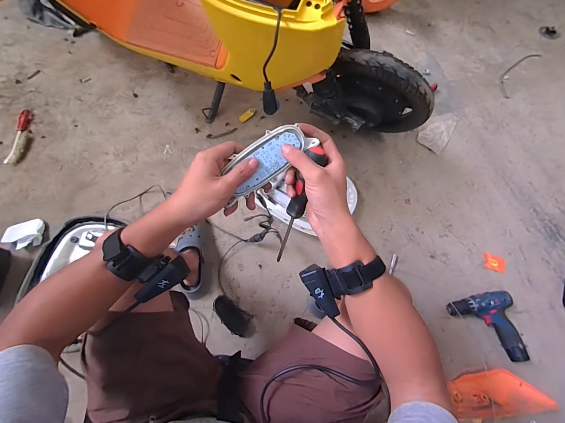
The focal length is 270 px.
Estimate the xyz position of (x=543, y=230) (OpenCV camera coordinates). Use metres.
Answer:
(0.894, 0.067, 0.926)

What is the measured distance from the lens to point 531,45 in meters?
1.210

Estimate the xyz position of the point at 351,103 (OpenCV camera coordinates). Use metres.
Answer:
(0.207, -0.325, 0.816)

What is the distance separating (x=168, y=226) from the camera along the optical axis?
1.004 ft

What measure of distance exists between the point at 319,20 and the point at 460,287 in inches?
33.65

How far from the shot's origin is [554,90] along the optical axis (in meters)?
1.120

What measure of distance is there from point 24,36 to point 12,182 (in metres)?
0.671

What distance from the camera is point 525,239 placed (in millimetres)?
909

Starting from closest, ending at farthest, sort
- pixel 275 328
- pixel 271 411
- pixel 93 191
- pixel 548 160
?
pixel 271 411, pixel 275 328, pixel 93 191, pixel 548 160

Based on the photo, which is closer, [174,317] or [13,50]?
[174,317]

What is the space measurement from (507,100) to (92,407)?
1.559 m

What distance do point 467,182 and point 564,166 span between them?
392 mm

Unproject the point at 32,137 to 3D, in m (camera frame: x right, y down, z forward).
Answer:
(-0.867, -0.258, 0.939)

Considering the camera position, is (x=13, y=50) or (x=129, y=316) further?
(x=13, y=50)

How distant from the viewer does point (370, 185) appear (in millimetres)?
958

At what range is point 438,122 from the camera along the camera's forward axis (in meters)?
1.037

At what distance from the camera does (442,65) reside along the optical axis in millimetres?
1151

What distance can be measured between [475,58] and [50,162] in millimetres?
1712

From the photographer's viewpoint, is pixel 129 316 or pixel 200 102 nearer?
pixel 129 316

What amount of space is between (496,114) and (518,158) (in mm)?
200

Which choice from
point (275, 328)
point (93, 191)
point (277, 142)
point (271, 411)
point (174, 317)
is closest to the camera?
point (277, 142)

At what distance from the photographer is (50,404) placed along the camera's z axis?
0.824 feet

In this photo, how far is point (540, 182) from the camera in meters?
0.985
